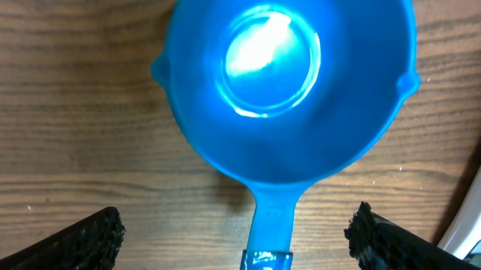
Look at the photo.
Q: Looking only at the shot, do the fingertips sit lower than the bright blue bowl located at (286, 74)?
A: Yes.
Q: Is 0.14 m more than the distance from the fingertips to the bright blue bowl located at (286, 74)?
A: Yes.
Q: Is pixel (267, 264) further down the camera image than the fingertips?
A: Yes.
